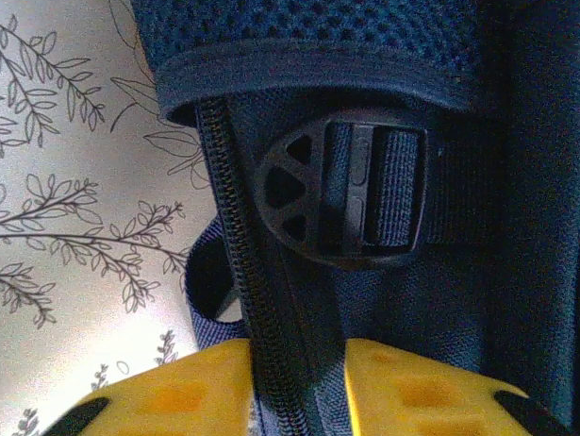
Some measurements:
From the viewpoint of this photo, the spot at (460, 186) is 81 millimeters away.
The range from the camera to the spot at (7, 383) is 87 millimeters.
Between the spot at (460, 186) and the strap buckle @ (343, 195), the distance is 28 millimeters.
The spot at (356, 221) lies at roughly 77 millimeters from the camera.
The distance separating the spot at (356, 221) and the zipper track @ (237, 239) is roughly 25 millimeters.
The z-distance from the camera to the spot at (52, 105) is 92 millimeters.
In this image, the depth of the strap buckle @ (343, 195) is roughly 76 millimeters.
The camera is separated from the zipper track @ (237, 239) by 77 millimeters.
